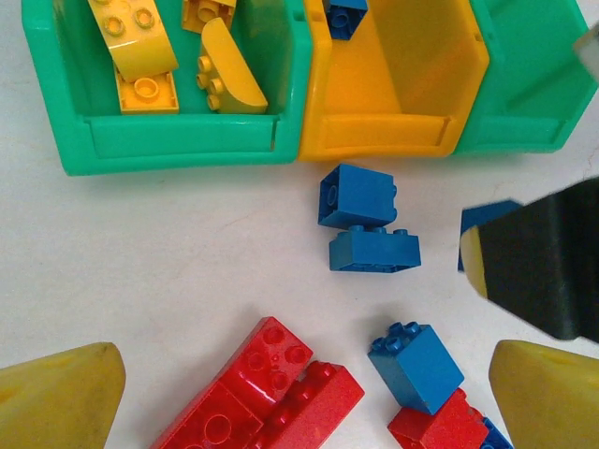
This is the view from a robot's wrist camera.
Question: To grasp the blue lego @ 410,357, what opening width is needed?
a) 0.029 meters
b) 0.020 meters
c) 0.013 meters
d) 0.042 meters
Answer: d)

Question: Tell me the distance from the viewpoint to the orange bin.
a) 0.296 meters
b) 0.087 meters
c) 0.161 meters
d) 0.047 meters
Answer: a)

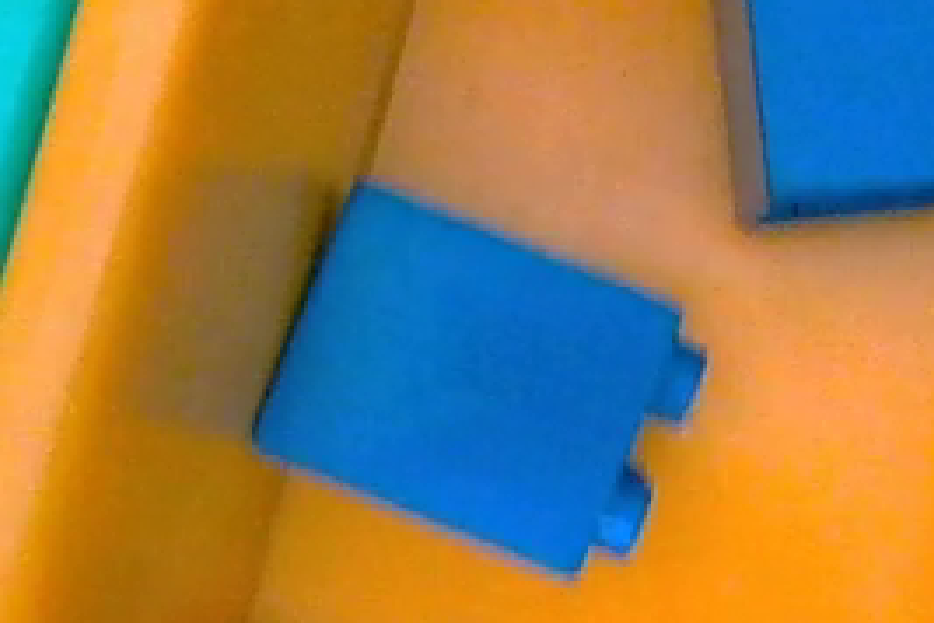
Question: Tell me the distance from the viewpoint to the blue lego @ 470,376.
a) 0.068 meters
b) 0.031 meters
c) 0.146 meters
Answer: c)

